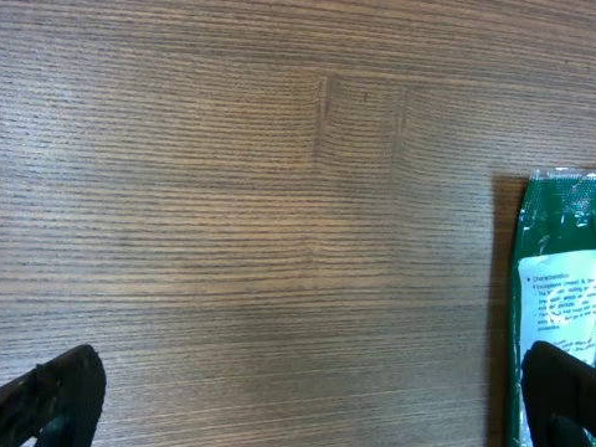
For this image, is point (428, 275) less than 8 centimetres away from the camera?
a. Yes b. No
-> b.
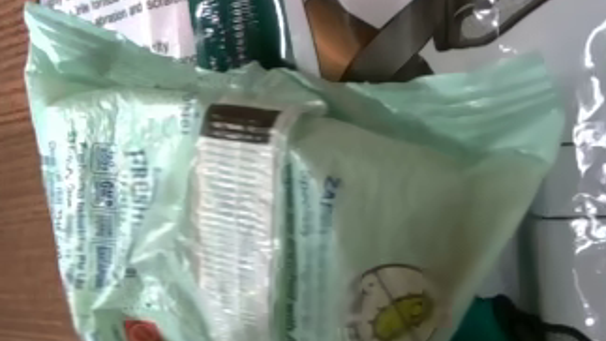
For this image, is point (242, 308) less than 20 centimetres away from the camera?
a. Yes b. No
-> a.
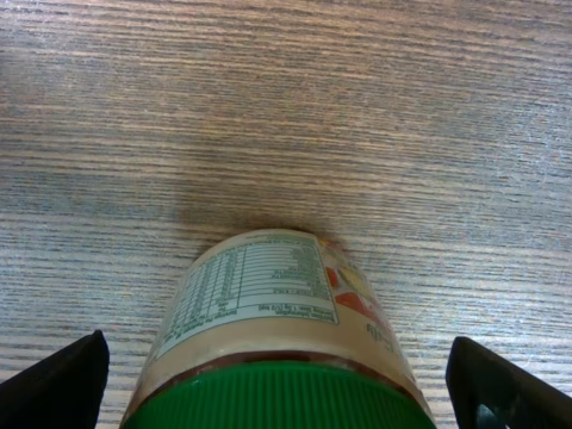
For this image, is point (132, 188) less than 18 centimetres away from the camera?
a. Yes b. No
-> a.
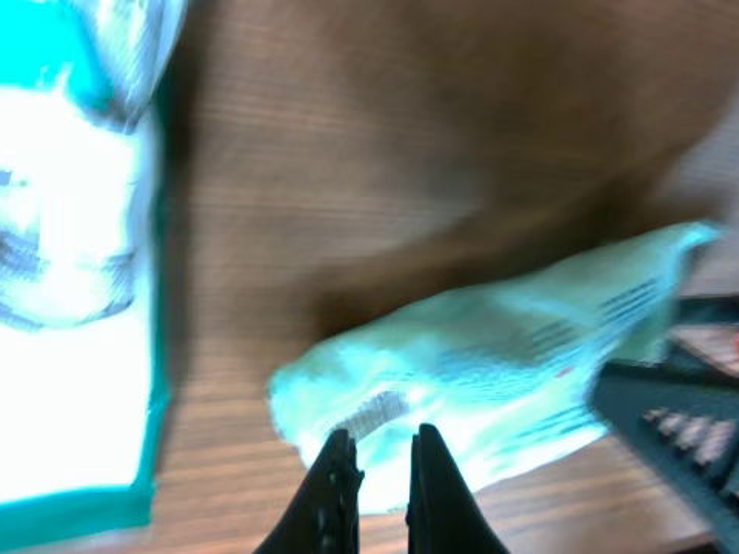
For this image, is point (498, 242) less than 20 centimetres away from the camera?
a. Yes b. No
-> a.
